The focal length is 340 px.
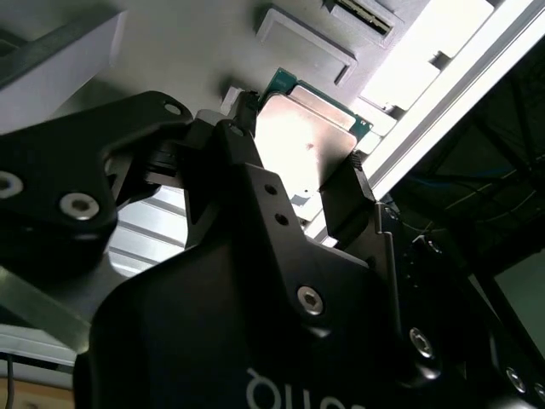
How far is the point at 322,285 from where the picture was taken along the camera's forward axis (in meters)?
0.073

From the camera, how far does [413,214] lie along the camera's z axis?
4.572 feet

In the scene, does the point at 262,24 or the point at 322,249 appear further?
the point at 262,24

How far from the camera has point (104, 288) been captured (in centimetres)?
6.6

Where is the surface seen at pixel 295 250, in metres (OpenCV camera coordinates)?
(0.006, 0.011, 0.077)

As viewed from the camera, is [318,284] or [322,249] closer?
[318,284]

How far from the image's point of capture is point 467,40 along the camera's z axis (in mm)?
198

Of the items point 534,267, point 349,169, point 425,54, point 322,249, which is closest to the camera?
point 322,249

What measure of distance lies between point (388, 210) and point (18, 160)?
11.3 cm

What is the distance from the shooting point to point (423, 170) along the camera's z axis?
1.220m

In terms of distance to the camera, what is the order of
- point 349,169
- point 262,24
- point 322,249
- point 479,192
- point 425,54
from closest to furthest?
point 322,249 < point 349,169 < point 262,24 < point 425,54 < point 479,192

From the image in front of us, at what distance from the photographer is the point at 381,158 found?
9.99 inches

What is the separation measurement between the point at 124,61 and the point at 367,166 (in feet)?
0.591

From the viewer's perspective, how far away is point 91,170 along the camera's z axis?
0.236 ft

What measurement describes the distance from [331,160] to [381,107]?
0.101 meters

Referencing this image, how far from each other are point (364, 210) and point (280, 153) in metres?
0.043

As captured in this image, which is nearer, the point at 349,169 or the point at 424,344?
the point at 424,344

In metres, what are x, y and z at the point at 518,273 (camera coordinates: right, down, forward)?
(0.804, 0.227, 1.084)

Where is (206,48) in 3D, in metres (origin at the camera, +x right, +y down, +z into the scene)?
(-0.037, -0.090, 0.195)

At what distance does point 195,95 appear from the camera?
0.214 m

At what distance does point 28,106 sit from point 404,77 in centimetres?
20.1

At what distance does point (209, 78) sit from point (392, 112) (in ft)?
0.405

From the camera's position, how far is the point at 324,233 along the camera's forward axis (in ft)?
1.021
